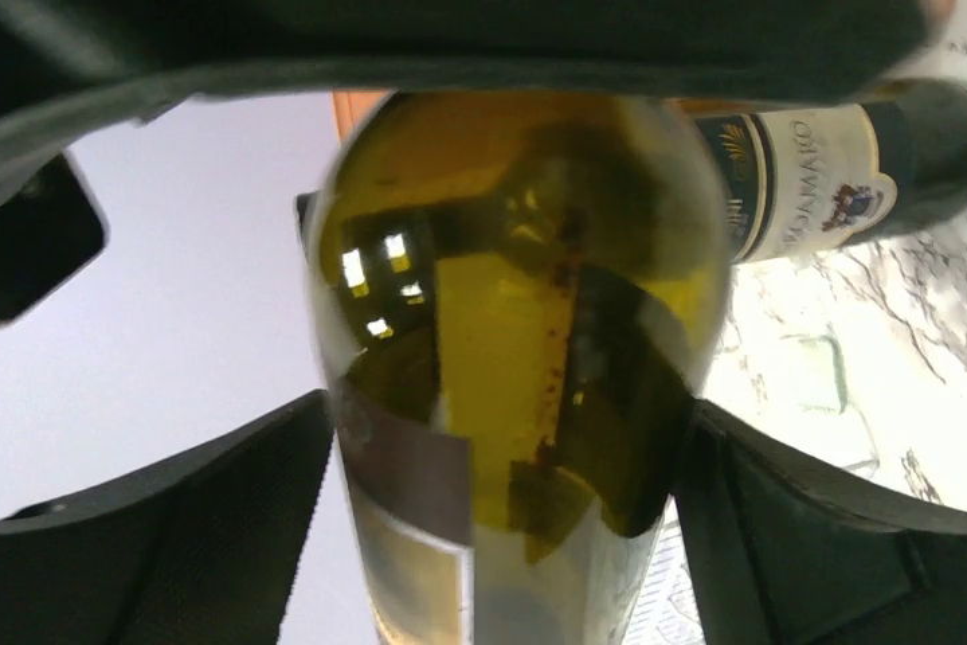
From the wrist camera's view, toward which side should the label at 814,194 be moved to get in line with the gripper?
left
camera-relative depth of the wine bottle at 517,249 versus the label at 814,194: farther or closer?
closer
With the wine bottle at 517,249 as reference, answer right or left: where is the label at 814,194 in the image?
right
